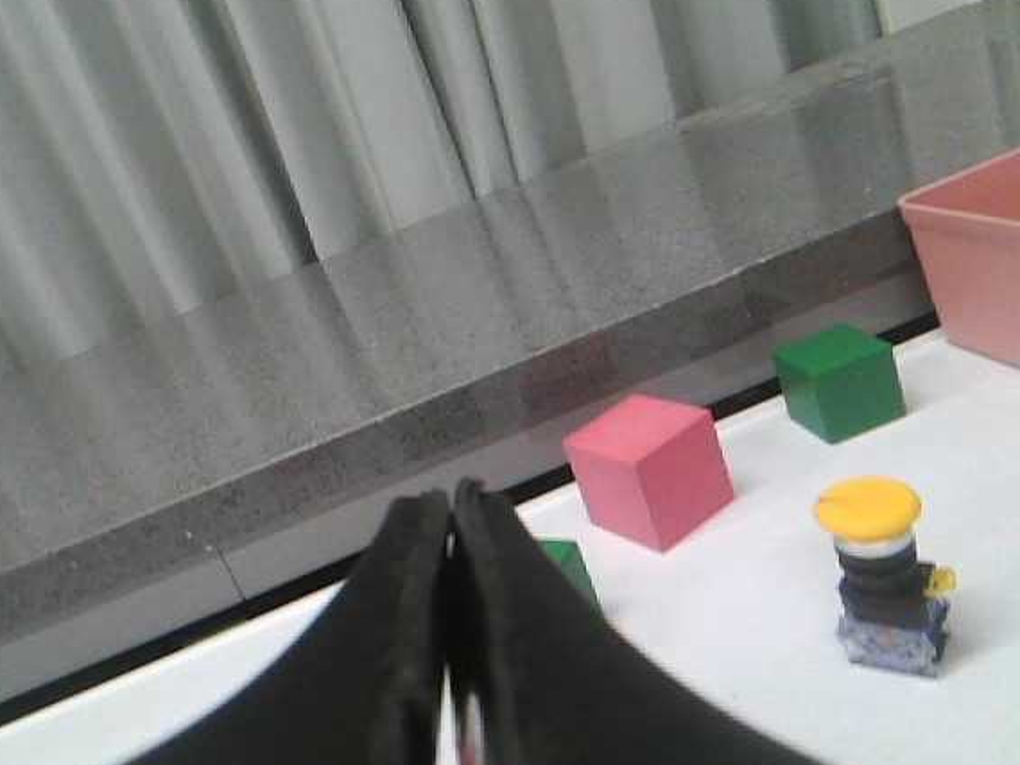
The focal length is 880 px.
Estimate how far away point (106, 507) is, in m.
0.576
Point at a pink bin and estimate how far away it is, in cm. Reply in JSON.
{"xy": [961, 219], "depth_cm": 50.0}
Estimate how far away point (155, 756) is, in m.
0.061
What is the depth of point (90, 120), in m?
1.072
